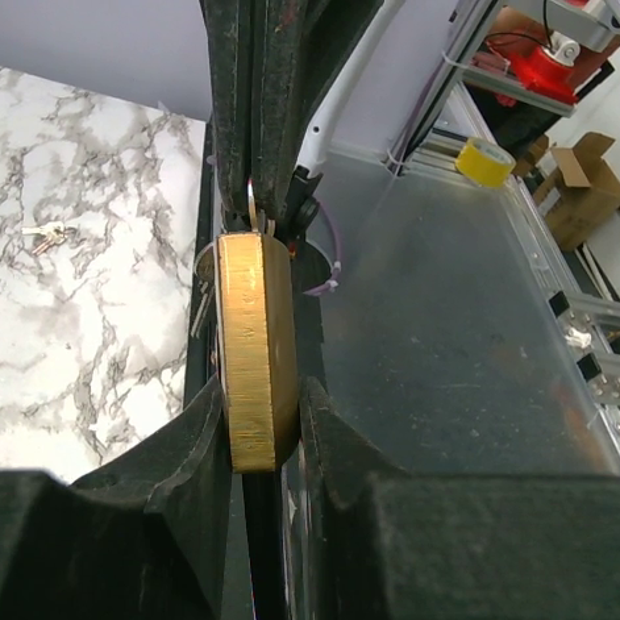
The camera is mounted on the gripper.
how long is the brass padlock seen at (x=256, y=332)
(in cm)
5 centimeters
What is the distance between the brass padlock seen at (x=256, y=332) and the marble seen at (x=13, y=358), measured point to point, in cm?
41 centimeters
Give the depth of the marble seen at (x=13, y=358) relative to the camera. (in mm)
440 millimeters
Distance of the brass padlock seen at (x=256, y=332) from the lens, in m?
0.10 meters
